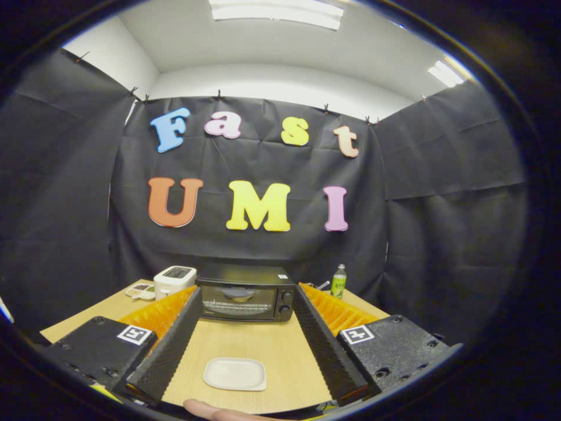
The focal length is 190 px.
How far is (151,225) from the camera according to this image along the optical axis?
33.00 inches

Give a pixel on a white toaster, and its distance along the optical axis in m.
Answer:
(174, 280), 0.511 m

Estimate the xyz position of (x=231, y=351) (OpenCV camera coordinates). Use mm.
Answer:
(-108, 425, 358)

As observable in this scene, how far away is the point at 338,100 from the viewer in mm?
1412

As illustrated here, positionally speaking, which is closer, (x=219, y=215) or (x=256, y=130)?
(x=219, y=215)

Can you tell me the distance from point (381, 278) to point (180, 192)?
140.5cm

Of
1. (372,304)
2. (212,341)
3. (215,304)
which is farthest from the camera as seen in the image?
(372,304)

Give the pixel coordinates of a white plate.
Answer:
(234,373)

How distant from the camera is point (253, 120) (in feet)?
3.72

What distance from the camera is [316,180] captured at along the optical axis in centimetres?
116.2

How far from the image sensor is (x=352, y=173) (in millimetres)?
1205

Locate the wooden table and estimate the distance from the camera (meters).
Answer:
[245, 342], 0.415 meters

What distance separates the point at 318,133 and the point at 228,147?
646 millimetres

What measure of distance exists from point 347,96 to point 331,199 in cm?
129.3

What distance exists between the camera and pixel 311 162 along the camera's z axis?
1183 millimetres

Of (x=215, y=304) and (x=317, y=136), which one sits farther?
(x=317, y=136)

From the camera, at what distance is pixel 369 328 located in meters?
0.07

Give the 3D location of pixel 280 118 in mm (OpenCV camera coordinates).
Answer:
(22, -724, 1190)

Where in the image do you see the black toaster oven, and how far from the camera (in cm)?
[245, 300], 52.2 cm

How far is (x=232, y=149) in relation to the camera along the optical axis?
1058 mm

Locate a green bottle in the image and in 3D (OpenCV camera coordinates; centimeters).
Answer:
(339, 281), at (26.3, 34.1, 74.6)

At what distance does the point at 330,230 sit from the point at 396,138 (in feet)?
3.16
